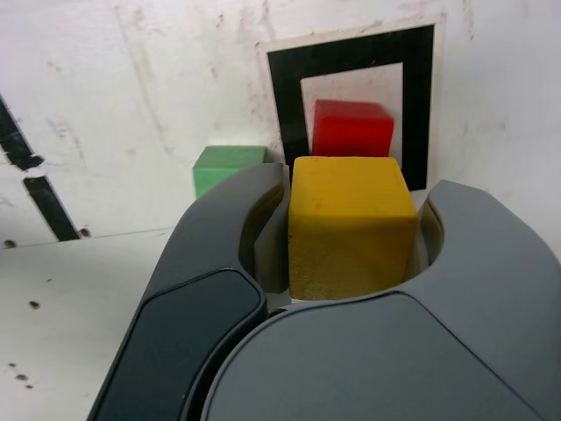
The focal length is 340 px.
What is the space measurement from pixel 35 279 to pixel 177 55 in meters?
0.232

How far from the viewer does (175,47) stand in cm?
20.5

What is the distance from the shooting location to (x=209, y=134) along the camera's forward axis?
23.2cm

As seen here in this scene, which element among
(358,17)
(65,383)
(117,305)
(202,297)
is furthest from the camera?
(65,383)

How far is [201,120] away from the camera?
0.745 feet

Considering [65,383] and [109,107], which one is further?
[65,383]

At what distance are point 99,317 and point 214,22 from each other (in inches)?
10.78

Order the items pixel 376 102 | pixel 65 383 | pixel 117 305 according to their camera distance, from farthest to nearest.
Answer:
pixel 65 383 → pixel 117 305 → pixel 376 102

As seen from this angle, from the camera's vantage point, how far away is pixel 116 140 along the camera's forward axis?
233 mm

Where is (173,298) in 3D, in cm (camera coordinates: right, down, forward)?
(-2.2, 1.8, 7.1)

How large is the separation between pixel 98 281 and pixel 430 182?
285 millimetres

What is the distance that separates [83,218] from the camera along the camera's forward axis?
0.264 metres

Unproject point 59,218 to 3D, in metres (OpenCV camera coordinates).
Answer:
(-0.170, 0.006, 0.264)

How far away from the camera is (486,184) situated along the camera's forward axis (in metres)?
0.250

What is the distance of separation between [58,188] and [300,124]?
0.602 feet

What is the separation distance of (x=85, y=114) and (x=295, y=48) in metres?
0.143

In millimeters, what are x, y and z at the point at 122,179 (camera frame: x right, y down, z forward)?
(-113, -23, 248)

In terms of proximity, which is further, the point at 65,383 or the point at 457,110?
the point at 65,383

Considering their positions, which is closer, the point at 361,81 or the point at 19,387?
the point at 361,81

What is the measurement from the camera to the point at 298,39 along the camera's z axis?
0.203 metres

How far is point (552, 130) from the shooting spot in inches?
9.02

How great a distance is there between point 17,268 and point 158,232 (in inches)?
5.20

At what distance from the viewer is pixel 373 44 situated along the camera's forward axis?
204 mm
